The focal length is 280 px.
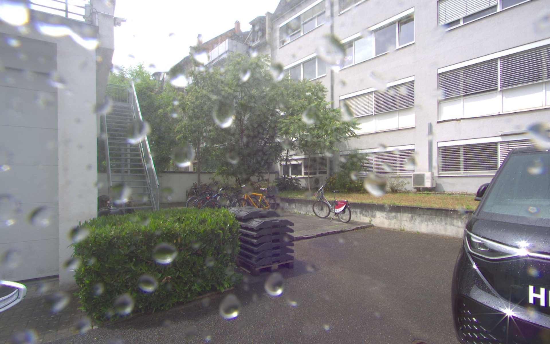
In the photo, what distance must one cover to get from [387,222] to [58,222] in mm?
7744

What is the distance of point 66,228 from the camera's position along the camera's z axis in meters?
4.39

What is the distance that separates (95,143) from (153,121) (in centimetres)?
1172

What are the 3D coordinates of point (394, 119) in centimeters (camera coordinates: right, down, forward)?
(588, -275, 1396)

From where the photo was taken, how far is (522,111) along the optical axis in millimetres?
10240

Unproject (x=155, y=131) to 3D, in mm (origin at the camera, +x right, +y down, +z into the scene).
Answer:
(-6605, -2428, 15551)

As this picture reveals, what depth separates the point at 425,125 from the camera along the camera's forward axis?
12664 millimetres

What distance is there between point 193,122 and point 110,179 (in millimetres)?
4503

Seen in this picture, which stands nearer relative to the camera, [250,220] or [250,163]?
[250,220]

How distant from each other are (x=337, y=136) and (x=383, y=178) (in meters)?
3.27

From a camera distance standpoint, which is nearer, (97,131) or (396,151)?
(97,131)

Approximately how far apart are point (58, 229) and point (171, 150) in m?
11.3

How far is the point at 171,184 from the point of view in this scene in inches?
639

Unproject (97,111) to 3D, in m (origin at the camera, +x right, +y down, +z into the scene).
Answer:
(-2.91, -1.03, 4.59)

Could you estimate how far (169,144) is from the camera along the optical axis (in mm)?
15695

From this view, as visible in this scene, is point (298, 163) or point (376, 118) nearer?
point (376, 118)

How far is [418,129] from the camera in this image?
12.9 m

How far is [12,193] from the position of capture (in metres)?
4.58

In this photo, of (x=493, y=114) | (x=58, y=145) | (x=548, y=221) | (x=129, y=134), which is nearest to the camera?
(x=548, y=221)

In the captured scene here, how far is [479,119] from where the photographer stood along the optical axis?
11.1 m

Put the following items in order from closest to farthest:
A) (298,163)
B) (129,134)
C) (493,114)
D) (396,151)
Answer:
1. (493,114)
2. (129,134)
3. (396,151)
4. (298,163)

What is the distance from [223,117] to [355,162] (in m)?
6.44

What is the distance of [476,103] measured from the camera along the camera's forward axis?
11.3 meters
